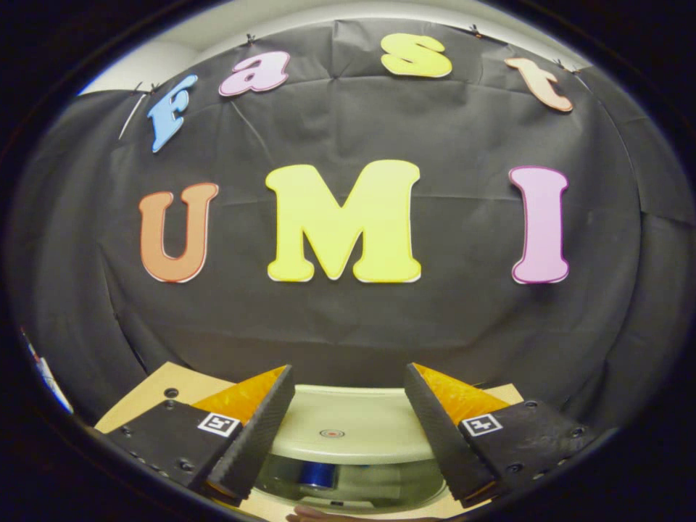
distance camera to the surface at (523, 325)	42.9 cm
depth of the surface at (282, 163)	48.6 cm
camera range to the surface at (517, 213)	38.8 cm
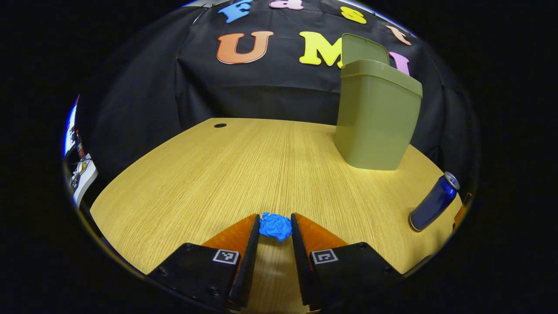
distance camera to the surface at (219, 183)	22.1 cm
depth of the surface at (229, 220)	16.1 cm
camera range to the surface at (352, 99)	24.9 cm
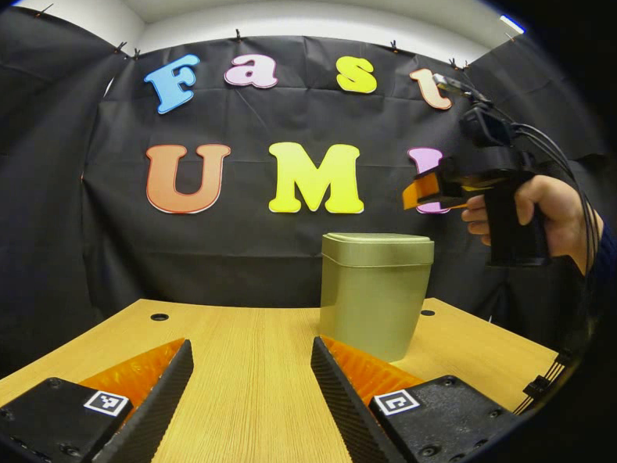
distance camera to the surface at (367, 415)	6.6 cm
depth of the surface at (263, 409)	27.3 cm
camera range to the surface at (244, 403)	27.9 cm
